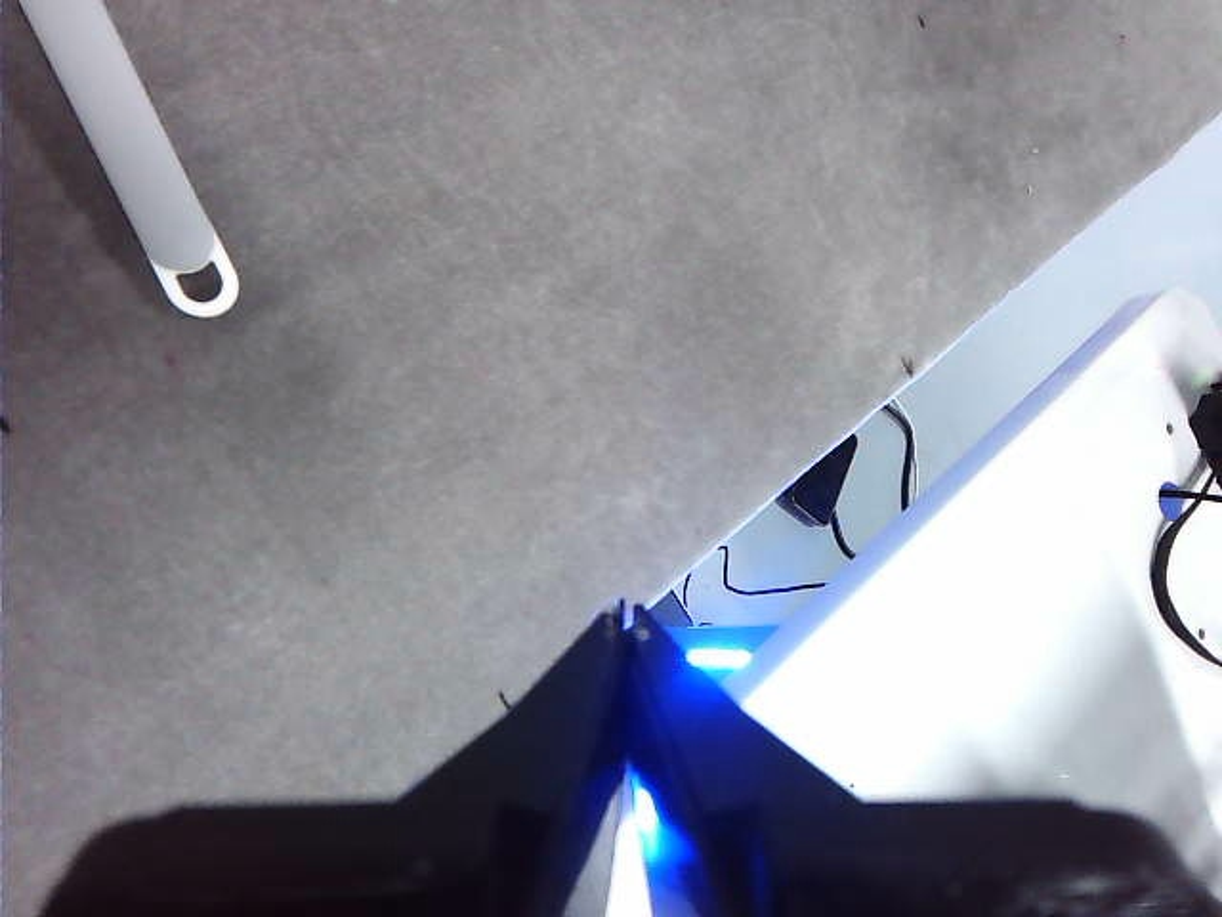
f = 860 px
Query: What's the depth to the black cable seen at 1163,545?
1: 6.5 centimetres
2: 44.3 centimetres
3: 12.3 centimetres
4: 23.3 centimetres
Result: 2
